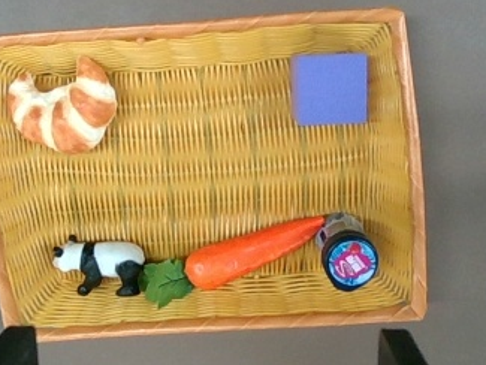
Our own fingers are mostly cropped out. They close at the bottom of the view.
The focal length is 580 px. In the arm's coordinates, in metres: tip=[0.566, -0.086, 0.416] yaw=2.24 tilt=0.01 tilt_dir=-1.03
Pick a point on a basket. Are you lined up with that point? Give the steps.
Basket: at (204, 160)
Going straight down, the gripper lands at: (240, 171)
Error right in the picture ≈ -0.036 m
Error up in the picture ≈ 0.011 m
Picture right, in the arm's axes = (cos(yaw), sin(yaw)) = (cos(2.24), sin(2.24)) = (-0.620, 0.784)
Picture up, in the arm's axes = (-sin(yaw), cos(yaw)) = (-0.784, -0.620)
Move = error right * picture right + error up * picture up = -0.036 * (-0.620, 0.784) + 0.011 * (-0.784, -0.620) = (0.014, -0.035) m
Target = tip + move = (0.566, -0.086) + (0.014, -0.035) = (0.580, -0.121) m
Length of the move = sqrt(0.014^2 + (-0.035)^2) = 0.038 m
Lined up (within 0.02 m)? 0.038 >= 0.02, so no
